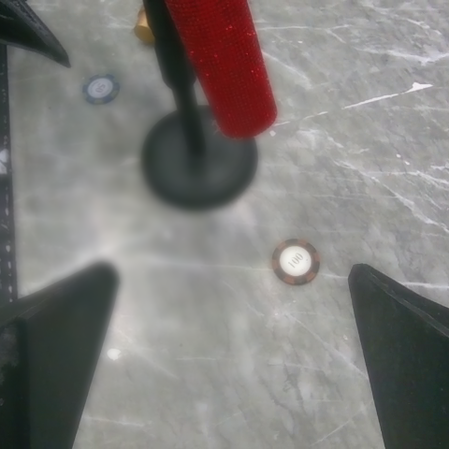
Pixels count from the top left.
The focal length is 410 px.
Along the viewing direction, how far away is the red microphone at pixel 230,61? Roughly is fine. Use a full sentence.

Seen from the camera, the red microphone at pixel 230,61 lies at a depth of 21 cm.

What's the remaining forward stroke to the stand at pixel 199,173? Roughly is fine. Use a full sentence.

To be level with the stand at pixel 199,173, the gripper must still advance 19 cm.

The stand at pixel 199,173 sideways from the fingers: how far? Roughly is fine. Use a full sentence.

The TCP must translate sideways to align with the stand at pixel 199,173, by 4 cm to the left.

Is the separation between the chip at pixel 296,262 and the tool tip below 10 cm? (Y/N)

N

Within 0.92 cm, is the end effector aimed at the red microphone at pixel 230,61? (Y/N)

N

